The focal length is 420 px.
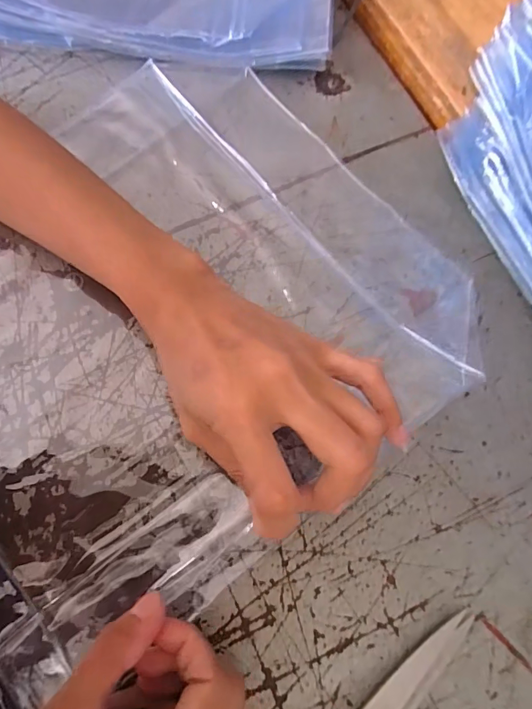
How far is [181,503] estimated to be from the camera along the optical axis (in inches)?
7.97

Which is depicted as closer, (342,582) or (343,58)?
(342,582)

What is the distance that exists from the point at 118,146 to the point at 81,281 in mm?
92

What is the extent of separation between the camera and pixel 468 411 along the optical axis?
249mm

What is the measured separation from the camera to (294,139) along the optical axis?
0.28 m

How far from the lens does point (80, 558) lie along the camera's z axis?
0.605 ft

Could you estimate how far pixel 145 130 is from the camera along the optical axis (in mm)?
272

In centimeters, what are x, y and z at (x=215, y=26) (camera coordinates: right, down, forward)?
(-3.6, -20.1, 28.9)

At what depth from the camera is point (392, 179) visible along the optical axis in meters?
0.29

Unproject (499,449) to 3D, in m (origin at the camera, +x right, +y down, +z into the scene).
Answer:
(0.122, 0.055, 0.243)

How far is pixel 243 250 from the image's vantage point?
0.26m

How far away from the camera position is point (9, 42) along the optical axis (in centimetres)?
27.7

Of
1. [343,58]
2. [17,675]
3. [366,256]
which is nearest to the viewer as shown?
[17,675]

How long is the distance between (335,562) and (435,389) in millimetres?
107

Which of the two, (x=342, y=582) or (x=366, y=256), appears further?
(x=366, y=256)

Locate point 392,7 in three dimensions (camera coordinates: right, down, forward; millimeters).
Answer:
(78, -225, 328)

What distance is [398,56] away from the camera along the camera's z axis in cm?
32.2

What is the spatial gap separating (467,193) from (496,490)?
0.557ft

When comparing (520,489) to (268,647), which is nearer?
(268,647)

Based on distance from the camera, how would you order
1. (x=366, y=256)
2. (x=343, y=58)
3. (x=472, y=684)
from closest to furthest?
(x=472, y=684) < (x=366, y=256) < (x=343, y=58)

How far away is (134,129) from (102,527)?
23.9 cm

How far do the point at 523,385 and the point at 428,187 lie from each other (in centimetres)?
13.3

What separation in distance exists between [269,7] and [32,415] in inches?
11.44
